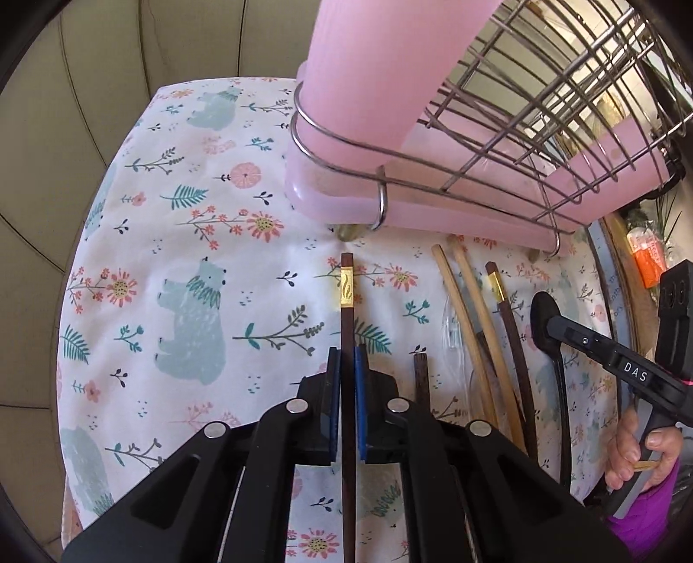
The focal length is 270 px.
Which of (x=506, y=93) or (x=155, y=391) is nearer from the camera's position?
(x=155, y=391)

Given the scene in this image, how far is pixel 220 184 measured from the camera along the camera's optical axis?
0.145 meters

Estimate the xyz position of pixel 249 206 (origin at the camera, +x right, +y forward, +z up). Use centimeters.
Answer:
(-5.8, 14.6, 4.7)

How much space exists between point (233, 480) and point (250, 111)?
229mm

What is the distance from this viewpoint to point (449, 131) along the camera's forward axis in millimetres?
103

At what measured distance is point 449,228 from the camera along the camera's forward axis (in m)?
0.152

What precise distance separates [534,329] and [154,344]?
10.21 inches

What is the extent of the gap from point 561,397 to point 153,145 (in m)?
0.380

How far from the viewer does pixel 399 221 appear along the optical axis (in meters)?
0.142

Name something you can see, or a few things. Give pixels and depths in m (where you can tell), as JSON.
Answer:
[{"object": "wire rack", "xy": [541, 129]}, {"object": "dark stick", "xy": [422, 376], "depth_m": 0.135}, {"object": "dark chopstick", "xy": [346, 303], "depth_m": 0.137}, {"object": "orange packet", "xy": [647, 256]}, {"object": "pink drip tray", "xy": [433, 212], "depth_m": 0.143}, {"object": "floral bear-print cloth", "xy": [195, 303], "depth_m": 0.121}]

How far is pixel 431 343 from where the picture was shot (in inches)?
5.89

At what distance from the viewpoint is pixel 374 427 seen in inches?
2.84

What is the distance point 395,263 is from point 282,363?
87 millimetres

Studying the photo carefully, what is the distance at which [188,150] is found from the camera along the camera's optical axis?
0.143 metres

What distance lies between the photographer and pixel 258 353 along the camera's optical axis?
0.401ft

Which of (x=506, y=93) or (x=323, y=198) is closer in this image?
(x=323, y=198)

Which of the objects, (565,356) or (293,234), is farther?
(565,356)

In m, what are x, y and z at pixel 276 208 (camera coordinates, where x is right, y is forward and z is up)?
(-0.042, 0.151, 0.046)
